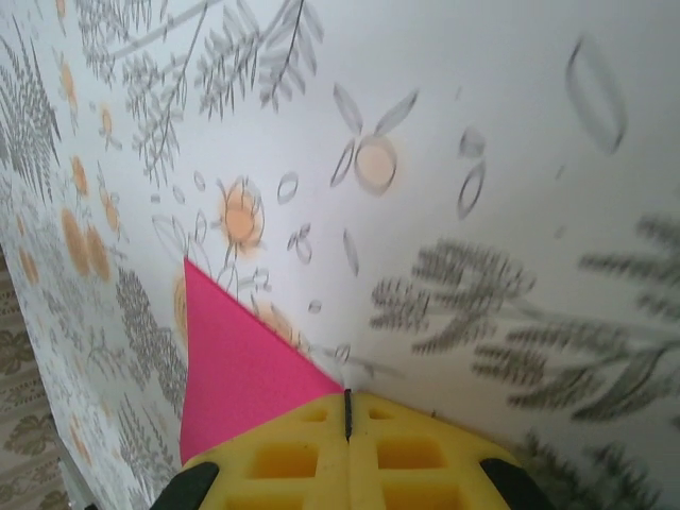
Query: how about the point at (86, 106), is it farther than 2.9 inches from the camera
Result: Yes
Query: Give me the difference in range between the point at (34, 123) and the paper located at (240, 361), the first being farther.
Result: Estimated 4.4 inches.
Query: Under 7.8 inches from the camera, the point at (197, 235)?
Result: Yes
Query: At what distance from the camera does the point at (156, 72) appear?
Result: That's 4.7 inches.
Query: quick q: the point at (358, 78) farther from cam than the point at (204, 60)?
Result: No
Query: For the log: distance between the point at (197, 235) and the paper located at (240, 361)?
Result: Around 1.6 inches.
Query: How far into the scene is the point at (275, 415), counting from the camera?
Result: Its depth is about 4.7 inches.
